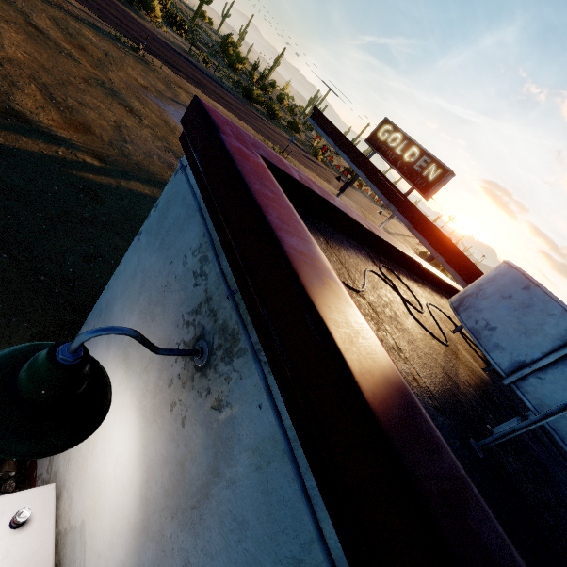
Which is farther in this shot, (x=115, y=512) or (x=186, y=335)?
(x=115, y=512)

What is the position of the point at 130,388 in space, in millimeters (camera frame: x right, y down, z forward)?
(-915, 629, 1804)

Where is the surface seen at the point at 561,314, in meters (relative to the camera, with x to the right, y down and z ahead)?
(1.24, 0.14, 1.32)

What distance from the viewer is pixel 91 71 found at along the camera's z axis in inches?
485

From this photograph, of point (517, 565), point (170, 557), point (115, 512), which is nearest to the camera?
point (517, 565)

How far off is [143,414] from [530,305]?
6.71ft

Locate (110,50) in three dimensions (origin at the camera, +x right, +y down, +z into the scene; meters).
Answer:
(-8.57, -11.56, 15.29)

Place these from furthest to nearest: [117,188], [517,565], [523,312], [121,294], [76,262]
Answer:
[117,188] → [76,262] → [121,294] → [523,312] → [517,565]

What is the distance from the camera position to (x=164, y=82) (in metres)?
17.7

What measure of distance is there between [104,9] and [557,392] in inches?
1098

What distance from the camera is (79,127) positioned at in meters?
9.16

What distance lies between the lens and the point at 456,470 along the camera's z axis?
809 millimetres

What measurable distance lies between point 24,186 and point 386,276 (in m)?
7.57

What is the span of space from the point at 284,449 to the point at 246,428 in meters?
0.19

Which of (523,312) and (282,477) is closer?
(282,477)

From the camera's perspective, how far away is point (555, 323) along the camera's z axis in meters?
1.33

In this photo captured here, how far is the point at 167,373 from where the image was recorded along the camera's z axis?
5.08ft

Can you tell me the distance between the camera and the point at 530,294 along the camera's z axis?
1.45 metres

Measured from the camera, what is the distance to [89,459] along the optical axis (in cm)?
203

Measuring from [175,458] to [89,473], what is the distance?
1118 millimetres

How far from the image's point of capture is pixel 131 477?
1603 millimetres

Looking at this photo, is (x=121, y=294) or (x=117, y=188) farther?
(x=117, y=188)

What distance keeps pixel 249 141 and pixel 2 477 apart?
12.1 feet
